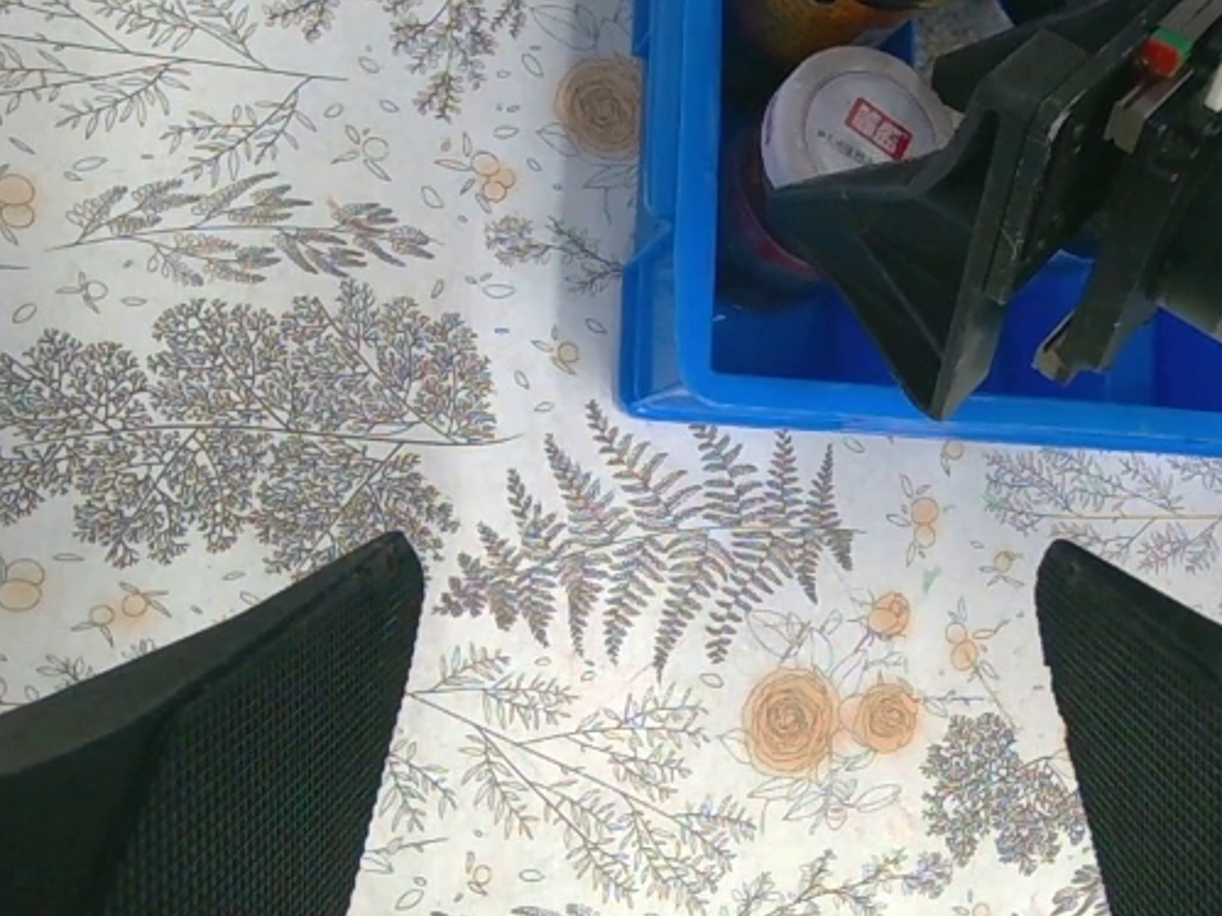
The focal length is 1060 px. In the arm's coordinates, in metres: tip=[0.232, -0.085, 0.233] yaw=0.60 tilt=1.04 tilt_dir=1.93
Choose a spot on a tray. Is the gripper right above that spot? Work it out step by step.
Tray: pixel (672, 192)
Spot straight below the gripper: (485, 552)
Offset right in the image ≈ 0.040 m
Offset up in the image ≈ 0.107 m
Image right, in the arm's axes = (cos(yaw), sin(yaw)) = (cos(0.60), sin(0.60)) = (0.825, 0.565)
Image up, in the arm's axes = (-sin(yaw), cos(yaw)) = (-0.565, 0.825)
Move = offset right · image right + offset up · image up = 0.040 · (0.825, 0.565) + 0.107 · (-0.565, 0.825) = (-0.027, 0.111) m
New position = tip + move = (0.232, -0.085) + (-0.027, 0.111) = (0.205, 0.026) m
Distance to move = √((-0.027)² + 0.111²) = 0.114 m
Lined up (within 0.02 m)? 0.114 ≥ 0.02, so no
